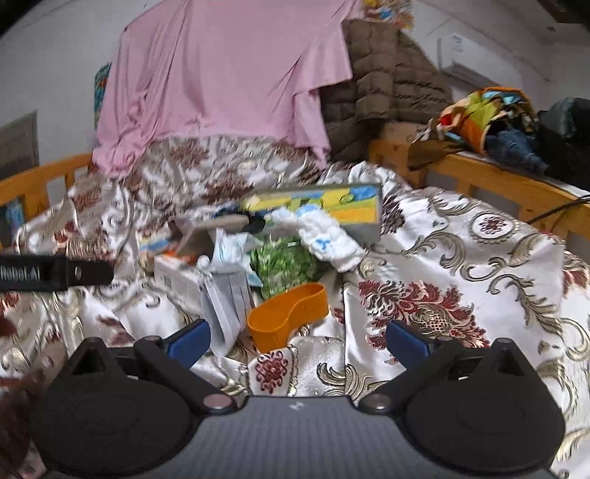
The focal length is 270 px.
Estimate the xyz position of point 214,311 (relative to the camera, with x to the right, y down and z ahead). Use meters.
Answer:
(-0.084, 0.055, 0.259)

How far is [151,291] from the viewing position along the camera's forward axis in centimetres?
33.0

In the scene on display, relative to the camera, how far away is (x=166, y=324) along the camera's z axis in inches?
11.04

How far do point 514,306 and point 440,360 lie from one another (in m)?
0.26

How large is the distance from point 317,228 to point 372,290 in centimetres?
11.5

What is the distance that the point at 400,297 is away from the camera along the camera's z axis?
1.126ft

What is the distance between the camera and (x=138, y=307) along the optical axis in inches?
11.54

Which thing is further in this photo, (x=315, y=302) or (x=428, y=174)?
(x=428, y=174)

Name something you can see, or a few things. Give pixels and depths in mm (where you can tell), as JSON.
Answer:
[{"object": "grey fringed cloth", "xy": [225, 299], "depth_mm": 267}, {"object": "green patterned cloth", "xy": [284, 262], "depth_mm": 381}, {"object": "cartoon-print tray", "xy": [332, 206], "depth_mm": 624}, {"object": "orange band", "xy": [288, 317]}, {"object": "white fluffy sock", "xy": [325, 236], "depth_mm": 359}]

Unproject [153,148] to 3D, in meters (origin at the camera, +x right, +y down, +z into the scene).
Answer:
(-0.560, -0.414, 0.887)

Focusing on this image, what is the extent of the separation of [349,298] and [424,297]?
104mm

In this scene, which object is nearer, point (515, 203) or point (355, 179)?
point (515, 203)

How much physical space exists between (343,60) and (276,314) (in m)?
0.99

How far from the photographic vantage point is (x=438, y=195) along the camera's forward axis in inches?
18.14

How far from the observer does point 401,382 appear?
0.208 ft

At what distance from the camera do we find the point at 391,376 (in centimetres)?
23.5

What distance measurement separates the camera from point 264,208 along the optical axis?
0.68 m

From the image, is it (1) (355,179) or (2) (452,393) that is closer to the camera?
(2) (452,393)
